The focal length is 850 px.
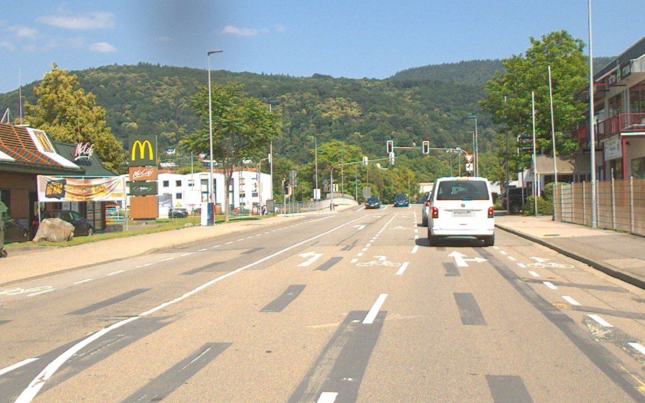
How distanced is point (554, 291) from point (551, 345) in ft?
15.0

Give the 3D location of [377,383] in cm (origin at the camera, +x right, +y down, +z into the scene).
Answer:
(45, 140, 684)

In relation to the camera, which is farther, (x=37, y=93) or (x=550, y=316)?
(x=37, y=93)

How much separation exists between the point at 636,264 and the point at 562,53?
130 ft

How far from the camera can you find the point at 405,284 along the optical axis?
547 inches

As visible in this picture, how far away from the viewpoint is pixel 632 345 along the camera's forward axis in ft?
27.7

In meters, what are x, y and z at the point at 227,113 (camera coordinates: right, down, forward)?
(-5.95, -5.28, 53.04)

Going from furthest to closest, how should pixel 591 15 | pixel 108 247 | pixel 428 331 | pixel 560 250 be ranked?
pixel 591 15 → pixel 108 247 → pixel 560 250 → pixel 428 331

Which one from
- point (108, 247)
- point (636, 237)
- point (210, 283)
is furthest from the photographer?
point (108, 247)

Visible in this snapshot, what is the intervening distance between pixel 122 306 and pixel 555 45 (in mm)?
46075

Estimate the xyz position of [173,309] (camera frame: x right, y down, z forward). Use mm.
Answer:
(-2083, 1432, 11884)

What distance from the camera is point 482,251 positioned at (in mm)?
21102

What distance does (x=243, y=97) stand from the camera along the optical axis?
53758mm

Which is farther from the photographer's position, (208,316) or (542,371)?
(208,316)

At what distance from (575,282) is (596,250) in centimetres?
540

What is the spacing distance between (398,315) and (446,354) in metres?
2.44

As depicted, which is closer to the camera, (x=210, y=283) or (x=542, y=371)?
(x=542, y=371)

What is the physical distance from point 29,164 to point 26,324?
29.2 metres

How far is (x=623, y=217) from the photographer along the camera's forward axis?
91.9 ft

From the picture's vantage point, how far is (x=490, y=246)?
22.9 metres

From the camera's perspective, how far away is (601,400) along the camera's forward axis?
20.5 ft

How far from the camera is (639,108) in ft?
153

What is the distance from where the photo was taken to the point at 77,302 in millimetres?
12996
